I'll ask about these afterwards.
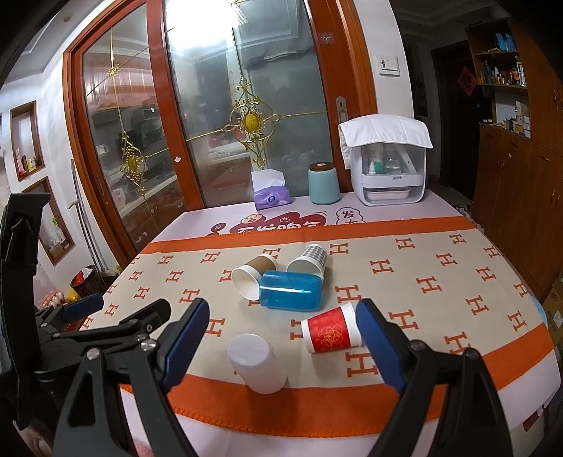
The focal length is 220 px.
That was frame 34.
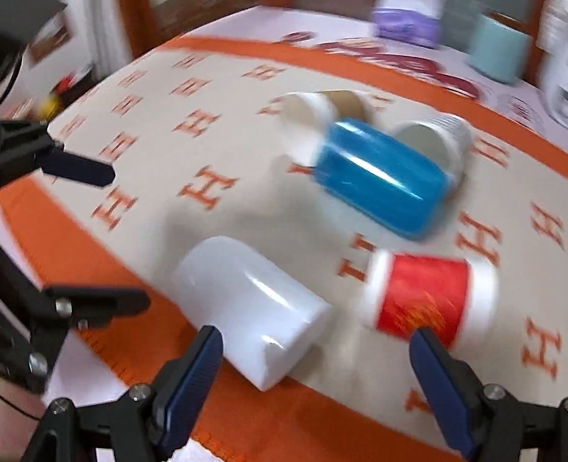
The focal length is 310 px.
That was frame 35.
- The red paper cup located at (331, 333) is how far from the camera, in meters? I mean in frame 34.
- Its depth is about 0.267 metres.
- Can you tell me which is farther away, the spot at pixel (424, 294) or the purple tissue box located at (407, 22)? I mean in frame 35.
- Probably the purple tissue box located at (407, 22).
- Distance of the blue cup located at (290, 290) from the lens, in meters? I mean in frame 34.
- 0.357 metres from the camera.
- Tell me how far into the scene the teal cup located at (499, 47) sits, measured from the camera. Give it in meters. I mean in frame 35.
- About 0.377 metres.
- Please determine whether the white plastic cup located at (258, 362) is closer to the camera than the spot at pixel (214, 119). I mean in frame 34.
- Yes
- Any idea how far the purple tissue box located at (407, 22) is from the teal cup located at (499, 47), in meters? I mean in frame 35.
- Approximately 0.192 metres.
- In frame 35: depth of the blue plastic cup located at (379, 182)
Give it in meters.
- The depth is 0.225 metres.
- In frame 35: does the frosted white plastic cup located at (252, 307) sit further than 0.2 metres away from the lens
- No
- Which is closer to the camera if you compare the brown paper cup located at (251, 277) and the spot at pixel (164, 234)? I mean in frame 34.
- Pretty sure it's the brown paper cup located at (251, 277).
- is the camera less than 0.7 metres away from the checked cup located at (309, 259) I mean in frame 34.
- Yes
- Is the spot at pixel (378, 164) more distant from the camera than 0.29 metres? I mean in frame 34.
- Yes
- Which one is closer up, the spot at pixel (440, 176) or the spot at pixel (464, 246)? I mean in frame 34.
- That's the spot at pixel (464, 246).
